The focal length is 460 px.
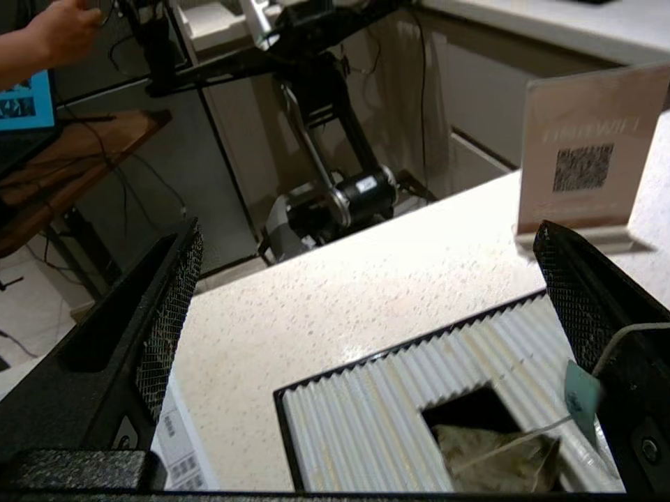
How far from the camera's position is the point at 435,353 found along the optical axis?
189 mm

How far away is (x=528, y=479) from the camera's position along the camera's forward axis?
0.144 metres

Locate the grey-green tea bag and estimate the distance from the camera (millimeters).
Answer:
[485, 452], 156 millimeters

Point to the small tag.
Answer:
(581, 397)

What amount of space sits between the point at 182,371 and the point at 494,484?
315 millimetres

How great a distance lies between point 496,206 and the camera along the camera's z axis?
0.491 metres

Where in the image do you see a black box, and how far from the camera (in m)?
(375, 412), 0.172 m

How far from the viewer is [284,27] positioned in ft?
3.563

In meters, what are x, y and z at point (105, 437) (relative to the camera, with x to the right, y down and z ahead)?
(-0.037, 0.030, 0.072)

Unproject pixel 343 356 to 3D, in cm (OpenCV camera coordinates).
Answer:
(0.7, 8.9, 38.1)

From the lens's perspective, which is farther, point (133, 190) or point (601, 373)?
point (133, 190)

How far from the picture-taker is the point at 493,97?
3.836 ft

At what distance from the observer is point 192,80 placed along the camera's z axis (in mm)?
1148

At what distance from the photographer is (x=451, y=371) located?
0.591 ft

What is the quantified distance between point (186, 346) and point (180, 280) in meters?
0.337

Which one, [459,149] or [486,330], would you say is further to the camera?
[459,149]

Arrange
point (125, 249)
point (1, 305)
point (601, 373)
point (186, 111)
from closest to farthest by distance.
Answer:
point (601, 373), point (186, 111), point (125, 249), point (1, 305)

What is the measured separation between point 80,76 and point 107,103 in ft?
0.313

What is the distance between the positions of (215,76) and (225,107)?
0.421 meters

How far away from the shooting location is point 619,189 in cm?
39.8
